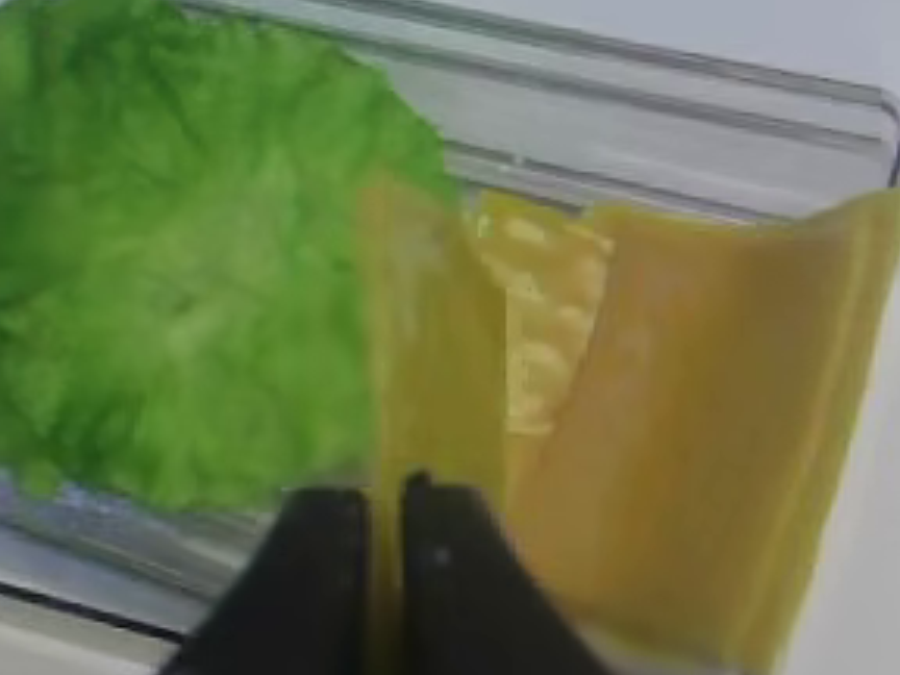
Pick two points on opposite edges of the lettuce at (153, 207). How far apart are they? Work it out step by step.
Physical span ≈ 11.2 cm
Edges: (82, 484), (202, 18)
Apparent span = √((202 - 82)² + (484 - 18)²) = 481 px
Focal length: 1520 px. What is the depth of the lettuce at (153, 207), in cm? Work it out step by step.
Distance = focal length × physical span / apparent span = 1520 × 11.2 / 481 = 35.4 cm
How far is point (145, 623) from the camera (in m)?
0.36
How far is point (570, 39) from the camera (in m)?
0.38
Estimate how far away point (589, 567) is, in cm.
30.8
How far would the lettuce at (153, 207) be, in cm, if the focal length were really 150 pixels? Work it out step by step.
Distance = focal length × physical span / apparent span = 150 × 11.2 / 481 = 3.5 cm
